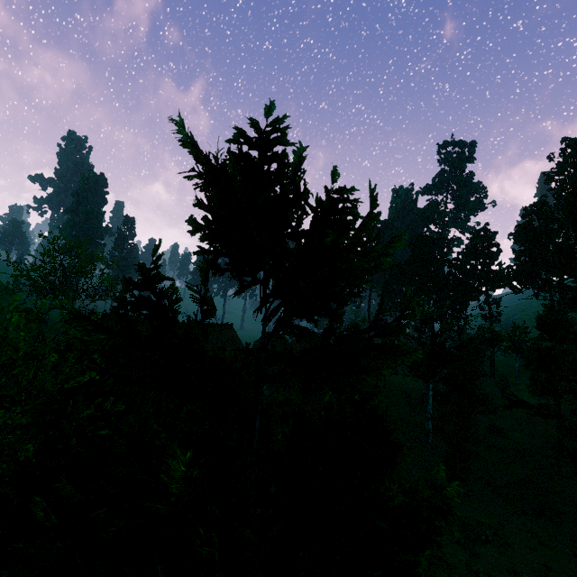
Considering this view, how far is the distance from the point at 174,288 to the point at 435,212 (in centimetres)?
8379

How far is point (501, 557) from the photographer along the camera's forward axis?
14523mm

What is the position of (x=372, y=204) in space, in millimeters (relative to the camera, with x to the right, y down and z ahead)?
(844, -844, 2889)

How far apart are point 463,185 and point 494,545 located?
271 ft

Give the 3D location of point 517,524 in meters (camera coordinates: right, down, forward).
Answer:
(13.78, 14.21, 17.39)

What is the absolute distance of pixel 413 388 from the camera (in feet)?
156

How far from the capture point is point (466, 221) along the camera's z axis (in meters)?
75.1

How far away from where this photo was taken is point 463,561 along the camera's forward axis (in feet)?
45.9

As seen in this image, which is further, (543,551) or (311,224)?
(543,551)

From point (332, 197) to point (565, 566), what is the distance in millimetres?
23360

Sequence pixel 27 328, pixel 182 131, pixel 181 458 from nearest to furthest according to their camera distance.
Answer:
pixel 181 458 < pixel 182 131 < pixel 27 328

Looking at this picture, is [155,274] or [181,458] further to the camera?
[155,274]

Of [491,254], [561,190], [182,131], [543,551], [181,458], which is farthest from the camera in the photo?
[491,254]

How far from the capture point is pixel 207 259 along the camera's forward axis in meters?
2.32

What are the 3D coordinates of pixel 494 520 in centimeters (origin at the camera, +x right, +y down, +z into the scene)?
(1247, 1406, 1747)

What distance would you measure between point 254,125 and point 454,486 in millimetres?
4124

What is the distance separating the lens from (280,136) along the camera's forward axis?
206 centimetres

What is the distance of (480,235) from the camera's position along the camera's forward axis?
60.7 metres

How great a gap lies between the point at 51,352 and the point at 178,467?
8.48 meters

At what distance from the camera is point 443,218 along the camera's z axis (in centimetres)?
7025

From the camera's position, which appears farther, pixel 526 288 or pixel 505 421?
pixel 526 288

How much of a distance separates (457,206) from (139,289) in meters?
90.2

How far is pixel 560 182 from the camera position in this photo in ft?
168
